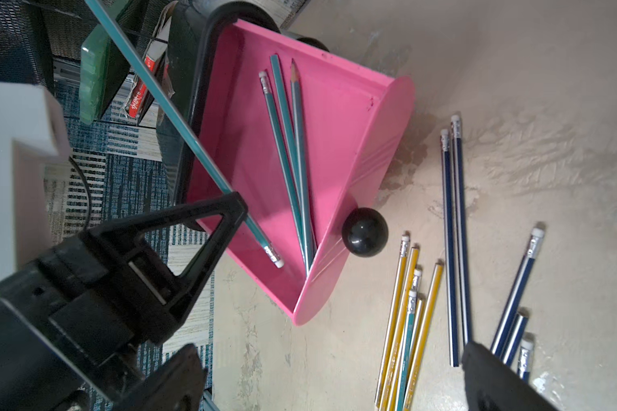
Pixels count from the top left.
Query: I'm about to grab the black knob at column 364, row 229. How wide is it? Give it in metres. Return JSON.
Result: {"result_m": 0.030}
Query: How far is the yellow pencil at column 405, row 238 from where the picture was taken? Give it in metres. Return JSON.
Result: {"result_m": 0.272}
Query: What depth does the camera see the black knob at column 364, row 229 at? Give it in metres. Return JSON.
Result: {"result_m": 0.174}
Query: From the black knob at column 364, row 229, how far is the yellow pencil at column 405, row 238? Give it in metres. Return JSON.
Result: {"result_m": 0.113}
